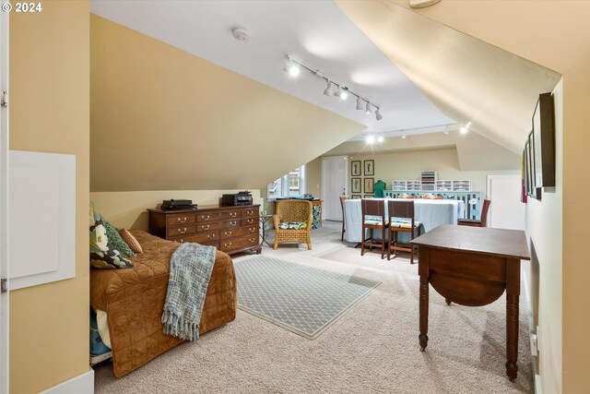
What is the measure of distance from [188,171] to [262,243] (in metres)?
2.15

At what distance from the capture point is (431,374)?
1759 mm

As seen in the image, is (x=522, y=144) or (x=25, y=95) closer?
(x=25, y=95)

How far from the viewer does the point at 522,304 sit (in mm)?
2799

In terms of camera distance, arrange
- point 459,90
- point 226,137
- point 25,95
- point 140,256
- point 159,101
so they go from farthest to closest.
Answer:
point 226,137 → point 159,101 → point 140,256 → point 459,90 → point 25,95

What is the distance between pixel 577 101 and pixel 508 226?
6214mm

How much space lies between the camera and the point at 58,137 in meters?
1.47

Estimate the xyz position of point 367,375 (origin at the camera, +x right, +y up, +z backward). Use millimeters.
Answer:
(464, -1141, -1749)

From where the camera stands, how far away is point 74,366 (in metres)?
1.55

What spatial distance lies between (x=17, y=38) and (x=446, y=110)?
398 cm

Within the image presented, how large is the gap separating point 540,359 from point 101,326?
2.58 m

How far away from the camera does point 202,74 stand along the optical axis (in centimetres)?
277

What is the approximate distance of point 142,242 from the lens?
9.55 feet

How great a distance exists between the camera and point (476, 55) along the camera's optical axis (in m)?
1.09

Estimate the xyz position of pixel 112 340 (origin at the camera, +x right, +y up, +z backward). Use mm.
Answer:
(-1143, -898, -1703)

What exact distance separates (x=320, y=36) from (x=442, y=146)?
522 cm

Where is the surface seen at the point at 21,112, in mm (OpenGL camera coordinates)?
(-1352, 419, -1349)

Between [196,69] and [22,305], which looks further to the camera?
[196,69]

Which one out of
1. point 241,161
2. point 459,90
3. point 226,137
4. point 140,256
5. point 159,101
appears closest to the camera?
point 459,90

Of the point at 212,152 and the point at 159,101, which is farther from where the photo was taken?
the point at 212,152

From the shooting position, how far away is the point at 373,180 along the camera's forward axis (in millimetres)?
7789

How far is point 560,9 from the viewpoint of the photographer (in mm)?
785

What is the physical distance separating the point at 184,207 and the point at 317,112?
245cm
